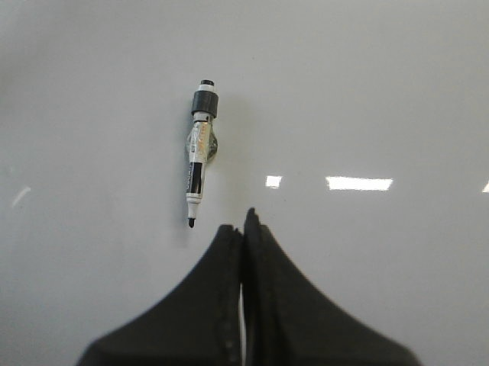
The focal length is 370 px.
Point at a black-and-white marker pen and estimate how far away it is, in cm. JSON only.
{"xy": [200, 152], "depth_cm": 32.4}
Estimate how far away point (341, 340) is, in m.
0.061
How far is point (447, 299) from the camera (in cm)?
35.2
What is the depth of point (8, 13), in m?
0.379
